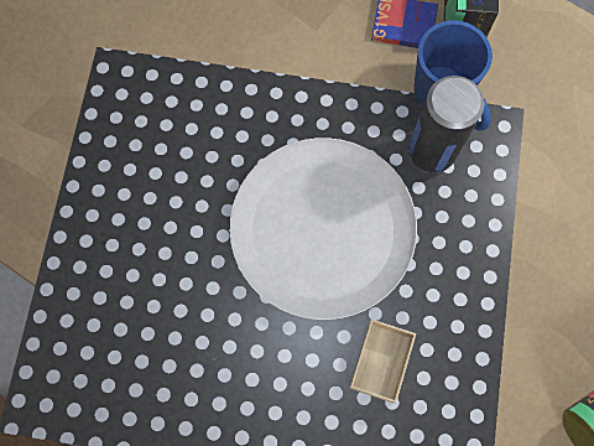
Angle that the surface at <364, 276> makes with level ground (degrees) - 1°
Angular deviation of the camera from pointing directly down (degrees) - 15°
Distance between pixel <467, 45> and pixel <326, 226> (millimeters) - 243 mm
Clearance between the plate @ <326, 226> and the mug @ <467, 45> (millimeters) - 82 mm
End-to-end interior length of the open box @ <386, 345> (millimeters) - 66 mm
